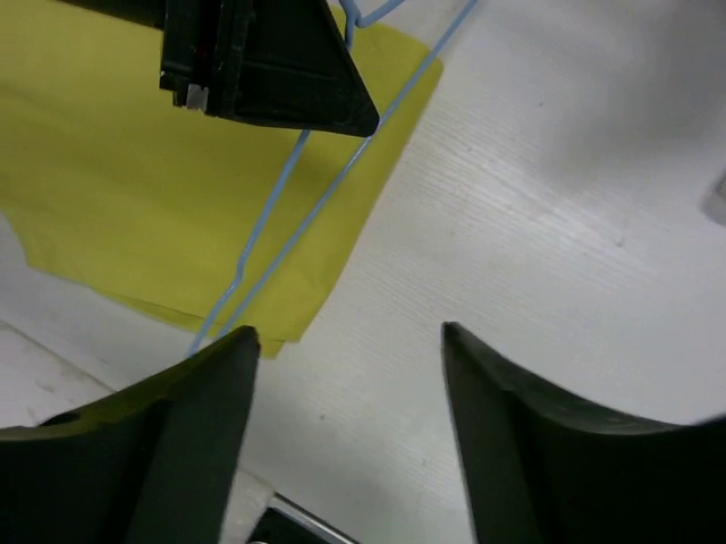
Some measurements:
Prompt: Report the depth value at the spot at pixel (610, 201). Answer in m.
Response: 0.337 m.

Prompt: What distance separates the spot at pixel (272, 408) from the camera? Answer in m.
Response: 0.361 m.

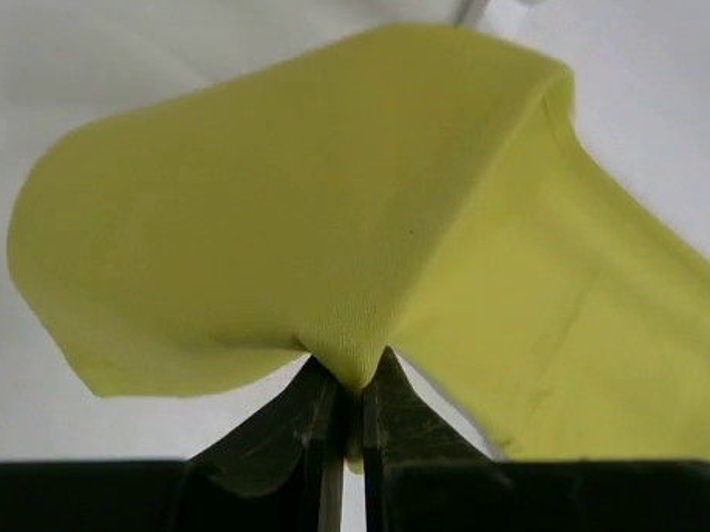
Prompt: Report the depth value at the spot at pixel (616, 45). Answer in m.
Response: 0.434 m.

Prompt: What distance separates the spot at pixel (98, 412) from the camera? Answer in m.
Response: 0.361 m.

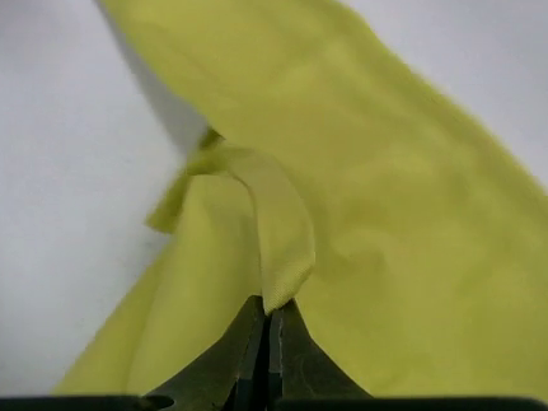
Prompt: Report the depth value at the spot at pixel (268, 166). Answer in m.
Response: 0.433 m.

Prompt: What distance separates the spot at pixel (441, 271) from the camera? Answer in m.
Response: 0.414 m.

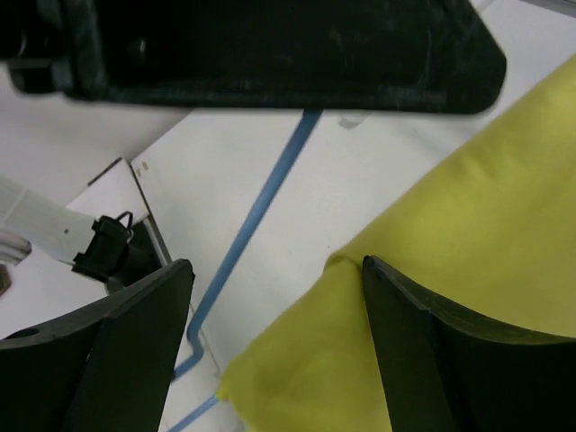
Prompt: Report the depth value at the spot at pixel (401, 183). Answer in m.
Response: 0.486 m.

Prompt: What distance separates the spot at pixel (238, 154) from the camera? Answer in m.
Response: 0.641 m.

